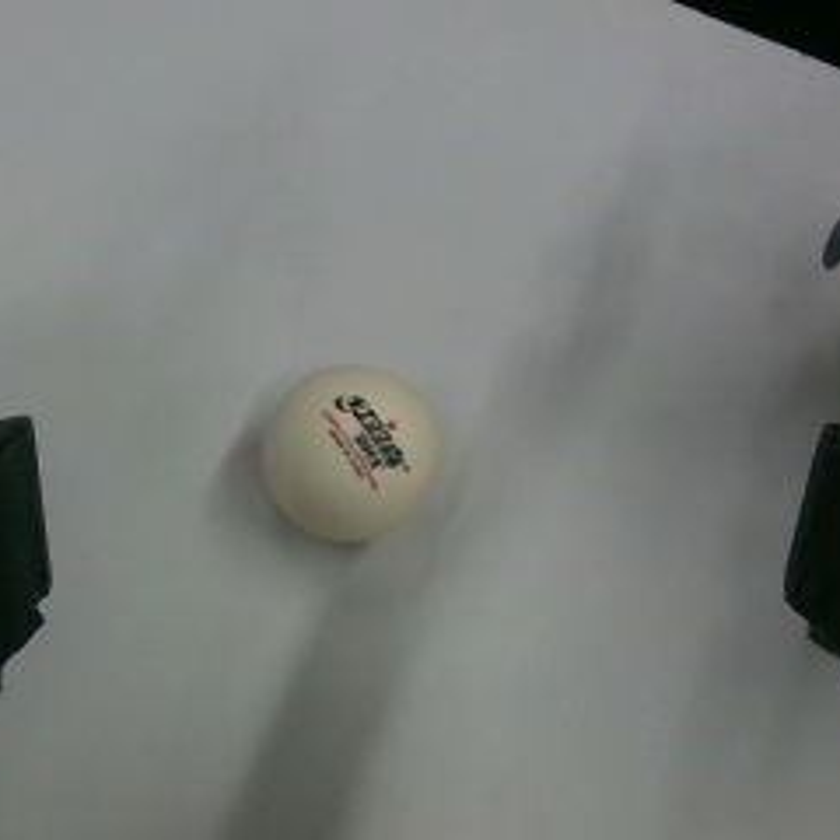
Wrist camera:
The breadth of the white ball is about 37 millimeters.
